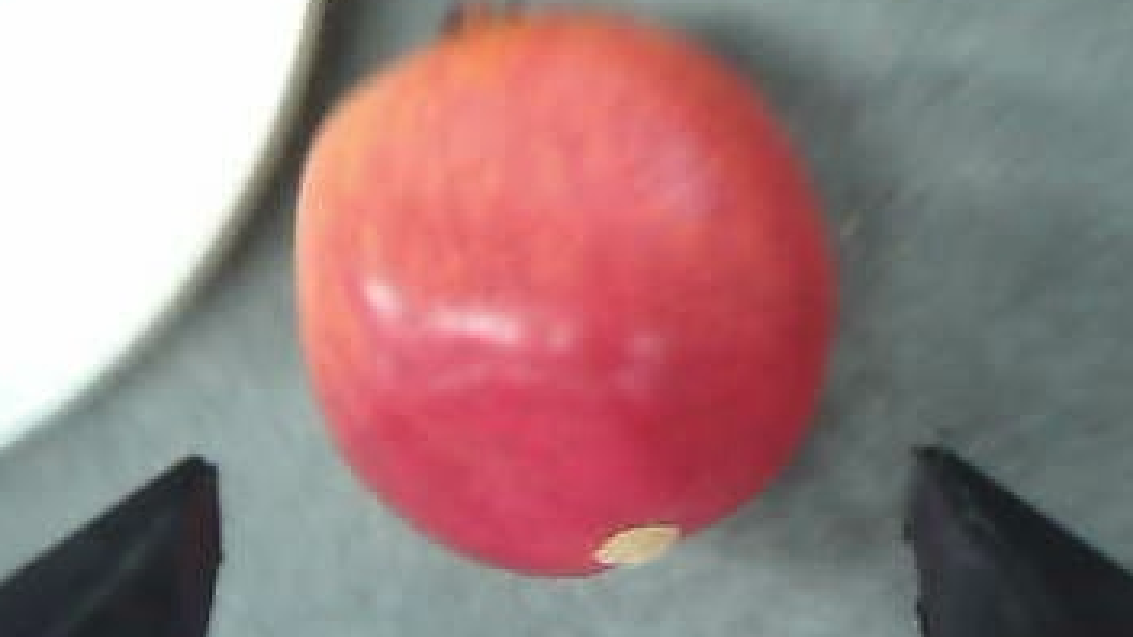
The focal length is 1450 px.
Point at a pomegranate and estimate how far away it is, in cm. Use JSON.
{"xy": [564, 262], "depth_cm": 17.6}
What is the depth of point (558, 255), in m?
0.176
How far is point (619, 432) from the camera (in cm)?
17.9
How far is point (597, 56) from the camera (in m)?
0.192
